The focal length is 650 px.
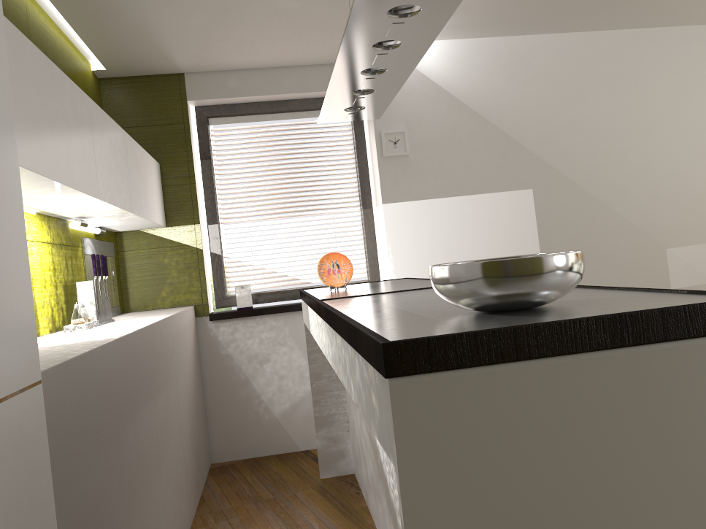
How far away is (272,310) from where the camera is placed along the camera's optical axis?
4432 millimetres

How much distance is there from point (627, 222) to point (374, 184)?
1863mm

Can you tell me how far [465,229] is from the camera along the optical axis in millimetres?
4546

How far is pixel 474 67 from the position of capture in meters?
4.57

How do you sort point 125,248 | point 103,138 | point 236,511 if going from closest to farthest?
point 103,138
point 236,511
point 125,248

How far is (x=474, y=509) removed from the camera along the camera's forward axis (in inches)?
38.6

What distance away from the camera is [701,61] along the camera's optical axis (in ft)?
15.7

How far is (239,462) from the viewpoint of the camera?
4.37 m

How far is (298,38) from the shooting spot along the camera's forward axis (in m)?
3.97

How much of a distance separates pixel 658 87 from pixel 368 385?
445cm

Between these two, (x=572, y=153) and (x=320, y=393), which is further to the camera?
(x=572, y=153)

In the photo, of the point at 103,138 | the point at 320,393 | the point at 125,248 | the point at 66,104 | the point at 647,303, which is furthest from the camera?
the point at 125,248

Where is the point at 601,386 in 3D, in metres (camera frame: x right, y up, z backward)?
(0.39, -0.19, -1.01)

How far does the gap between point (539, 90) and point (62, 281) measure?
3.39 meters

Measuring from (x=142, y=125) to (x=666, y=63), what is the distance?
3.80m

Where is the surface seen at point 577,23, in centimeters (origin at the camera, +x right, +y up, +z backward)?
(157, 168, -449)

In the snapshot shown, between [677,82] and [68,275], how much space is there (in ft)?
14.3

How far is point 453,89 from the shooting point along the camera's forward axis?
455 cm

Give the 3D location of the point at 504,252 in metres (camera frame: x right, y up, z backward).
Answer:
(1.07, 0.08, -4.58)

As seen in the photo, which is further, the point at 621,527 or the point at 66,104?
the point at 66,104

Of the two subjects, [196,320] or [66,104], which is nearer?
[66,104]

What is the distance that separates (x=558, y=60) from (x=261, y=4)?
233 cm

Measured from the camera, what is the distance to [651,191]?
15.5 ft
